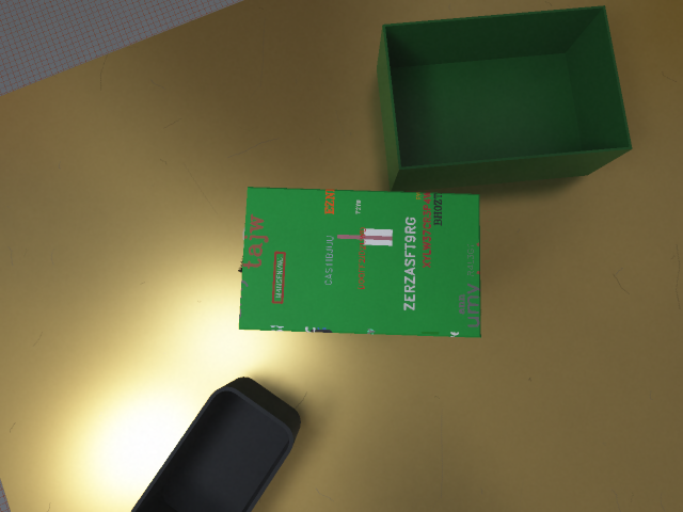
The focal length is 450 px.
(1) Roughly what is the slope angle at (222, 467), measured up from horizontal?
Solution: 0°
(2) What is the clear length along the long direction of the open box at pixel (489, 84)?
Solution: 17.7 cm
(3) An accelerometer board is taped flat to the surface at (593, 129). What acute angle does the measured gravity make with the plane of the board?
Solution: 0°
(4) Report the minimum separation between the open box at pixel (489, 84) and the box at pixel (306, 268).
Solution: 5.5 cm
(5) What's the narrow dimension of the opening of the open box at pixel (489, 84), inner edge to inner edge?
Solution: 11.8 cm
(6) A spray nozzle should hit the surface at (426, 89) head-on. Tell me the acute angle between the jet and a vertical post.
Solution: 0°
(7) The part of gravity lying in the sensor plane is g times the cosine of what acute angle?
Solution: 82°
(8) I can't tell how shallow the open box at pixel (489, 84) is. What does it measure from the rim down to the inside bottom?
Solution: 6.2 cm
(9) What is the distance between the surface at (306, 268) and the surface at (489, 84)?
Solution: 31.4 cm
